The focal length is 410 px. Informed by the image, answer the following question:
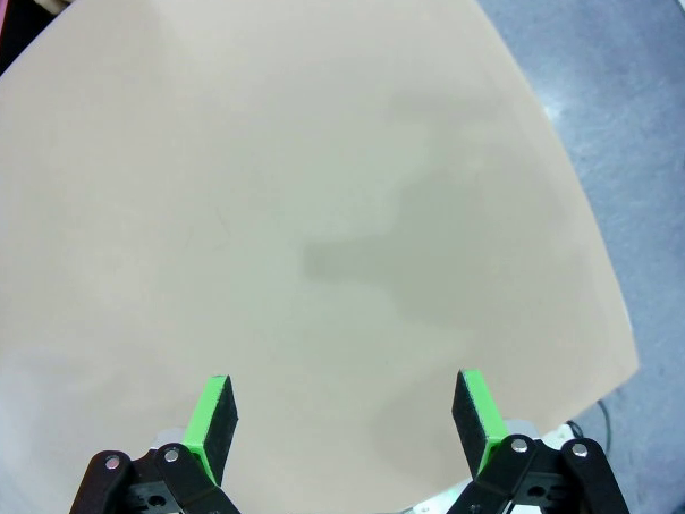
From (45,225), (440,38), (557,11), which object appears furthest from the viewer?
(557,11)

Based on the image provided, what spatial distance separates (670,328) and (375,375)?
1538 millimetres

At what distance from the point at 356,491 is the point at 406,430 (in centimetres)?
8.4

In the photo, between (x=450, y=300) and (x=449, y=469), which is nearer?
(x=450, y=300)

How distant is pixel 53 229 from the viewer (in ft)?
1.041

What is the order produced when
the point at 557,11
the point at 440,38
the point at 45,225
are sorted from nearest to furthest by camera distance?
1. the point at 440,38
2. the point at 45,225
3. the point at 557,11

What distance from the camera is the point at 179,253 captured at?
1.043ft

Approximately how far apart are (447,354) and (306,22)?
29.0cm

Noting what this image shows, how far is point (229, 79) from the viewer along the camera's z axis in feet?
0.972

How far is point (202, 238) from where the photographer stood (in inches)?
12.42

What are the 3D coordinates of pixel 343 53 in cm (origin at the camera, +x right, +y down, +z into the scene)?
(0.1, -15.6, 29.2)

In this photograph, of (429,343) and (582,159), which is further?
(582,159)

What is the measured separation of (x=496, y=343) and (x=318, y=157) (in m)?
0.208

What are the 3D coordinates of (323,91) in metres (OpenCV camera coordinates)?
(-0.014, -0.126, 0.297)

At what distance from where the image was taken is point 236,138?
0.995ft

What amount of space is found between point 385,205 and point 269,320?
12.8 centimetres

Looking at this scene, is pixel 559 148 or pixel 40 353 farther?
pixel 40 353

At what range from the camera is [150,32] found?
29.0 centimetres

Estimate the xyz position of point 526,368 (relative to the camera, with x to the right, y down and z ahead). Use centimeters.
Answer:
(16.0, 9.6, 32.5)

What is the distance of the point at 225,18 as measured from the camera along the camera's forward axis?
0.288 m

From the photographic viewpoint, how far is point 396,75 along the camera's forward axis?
29.3cm

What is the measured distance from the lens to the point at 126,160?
30.7cm

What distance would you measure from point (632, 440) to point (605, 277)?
156.1cm
